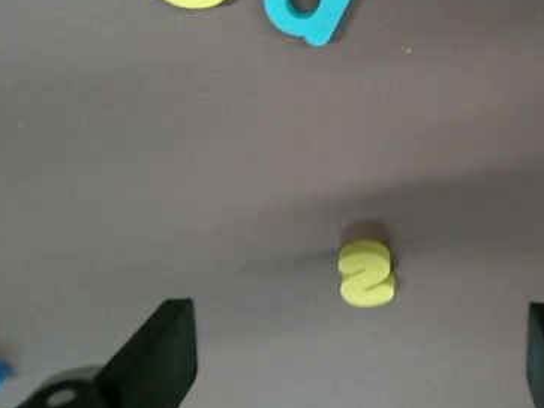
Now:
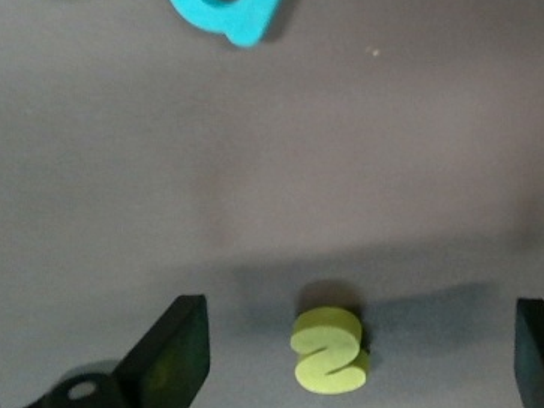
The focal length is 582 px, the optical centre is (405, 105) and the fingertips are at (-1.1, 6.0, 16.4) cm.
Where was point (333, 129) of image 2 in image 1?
[376, 105]
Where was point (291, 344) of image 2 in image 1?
[338, 266]
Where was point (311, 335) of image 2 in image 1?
[354, 259]
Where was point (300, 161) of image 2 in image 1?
[350, 128]
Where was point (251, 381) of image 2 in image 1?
[304, 297]
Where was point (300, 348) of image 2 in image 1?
[345, 270]
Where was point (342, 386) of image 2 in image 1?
[375, 300]
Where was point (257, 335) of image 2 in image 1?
[310, 260]
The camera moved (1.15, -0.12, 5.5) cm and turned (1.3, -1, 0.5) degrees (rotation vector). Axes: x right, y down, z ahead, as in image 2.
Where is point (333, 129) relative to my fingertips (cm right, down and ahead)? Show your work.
In image 1: (376, 105)
Lens distortion: small
With the camera's turn undone = (376, 105) rotated by (-1.3, 1, -0.5) degrees = (386, 118)
Parallax in x = 386 − 333 = 53 px
Pixels from centre = 386 − 405 = -19 px
Depth = (focal length × move right − pixels from centre × move ahead) ÷ parallax = (582 × 1.15 − (-19) × 5.5) ÷ 53 = (669.3 − (-104.5)) ÷ 53 = 773.8 ÷ 53 = 14.6 cm
Right of the camera = (x − centre x) × depth ÷ focal length = (333 − 405) × 14.6 ÷ 582 = -1.8 cm
Down from the camera = (y − centre y) × depth ÷ focal length = (129 − 105) × 14.6 ÷ 582 = 0.6 cm
Offset = (right, down, depth) − fingertips = (-1.8, 0.6, 14.6) − (-1.1, 6.0, 16.4) = (-0.7, -5.4, -1.8) cm
Would the fingertips close on that exact spot? no
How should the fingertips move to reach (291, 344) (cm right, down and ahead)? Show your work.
In image 1: (338, 266)
Lens distortion: small
With the camera's turn undone = (338, 266) rotated by (-1.3, 1, -0.5) degrees = (349, 281)
Parallax in y = 281 − 344 = -63 px
Pixels from centre = 281 − 105 = 176 px
Depth = (focal length × move down − pixels from centre × move ahead) ÷ parallax = (582 × (-0.12) − 176 × 5.5) ÷ (-63) = (-69.84 − 968) ÷ (-63) = -1037.84 ÷ (-63) = 16.5 cm
Right of the camera = (x − centre x) × depth ÷ focal length = (291 − 405) × 16.5 ÷ 582 = -3.2 cm
Down from the camera = (y − centre y) × depth ÷ focal length = (344 − 105) × 16.5 ÷ 582 = 6.8 cm
Offset = (right, down, depth) − fingertips = (-3.2, 6.8, 16.5) − (-1.1, 6.0, 16.4) = (-2.1, 0.8, 0.1) cm
Would the fingertips close on that exact spot? maybe
